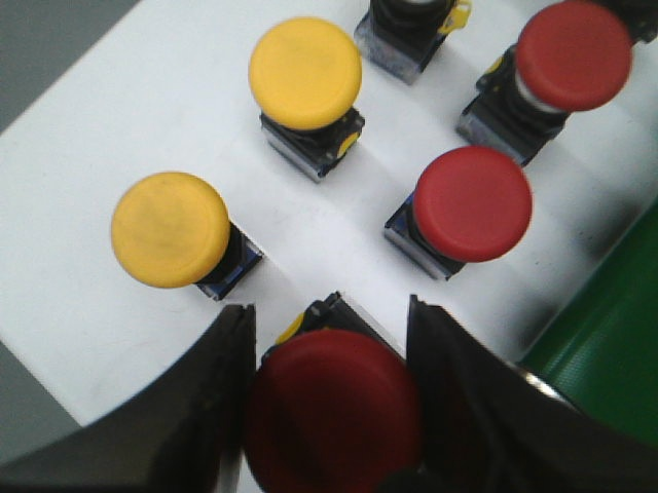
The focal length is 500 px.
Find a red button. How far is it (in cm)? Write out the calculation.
Pixel: (471, 197)
Endpoints: (413, 203), (531, 203)
Size in pixels = 531 − 413 = 118 px
Real size ≈ 3.7 cm
Distance from the camera = focal length × real size ÷ size in pixels = 500 × 3.7 ÷ 118 = 15.7 cm
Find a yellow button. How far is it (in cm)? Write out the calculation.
Pixel: (304, 66)
Endpoints: (249, 73), (361, 73)
Size in pixels = 361 − 249 = 112 px
Real size ≈ 3.8 cm
Distance from the camera = focal length × real size ÷ size in pixels = 500 × 3.8 ÷ 112 = 17.0 cm
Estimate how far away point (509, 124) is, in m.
0.206
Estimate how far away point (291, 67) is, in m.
0.169
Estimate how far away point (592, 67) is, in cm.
16.8
